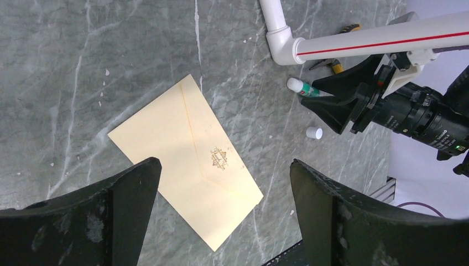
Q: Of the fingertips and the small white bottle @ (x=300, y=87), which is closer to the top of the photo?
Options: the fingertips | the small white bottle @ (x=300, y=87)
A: the small white bottle @ (x=300, y=87)
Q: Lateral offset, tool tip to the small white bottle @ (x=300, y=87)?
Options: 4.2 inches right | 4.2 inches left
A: 4.2 inches right
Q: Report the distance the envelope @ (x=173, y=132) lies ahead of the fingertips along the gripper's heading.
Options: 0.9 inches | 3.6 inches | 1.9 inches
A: 3.6 inches
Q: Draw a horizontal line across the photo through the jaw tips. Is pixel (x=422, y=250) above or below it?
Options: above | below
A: below
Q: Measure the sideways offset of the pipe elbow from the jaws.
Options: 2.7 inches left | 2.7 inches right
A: 2.7 inches right
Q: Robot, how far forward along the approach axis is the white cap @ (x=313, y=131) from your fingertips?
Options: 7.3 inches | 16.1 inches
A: 7.3 inches
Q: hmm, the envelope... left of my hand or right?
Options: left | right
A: left
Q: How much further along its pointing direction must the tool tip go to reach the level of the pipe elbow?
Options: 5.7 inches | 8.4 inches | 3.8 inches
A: 8.4 inches
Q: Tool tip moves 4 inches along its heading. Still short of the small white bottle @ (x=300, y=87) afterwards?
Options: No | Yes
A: Yes
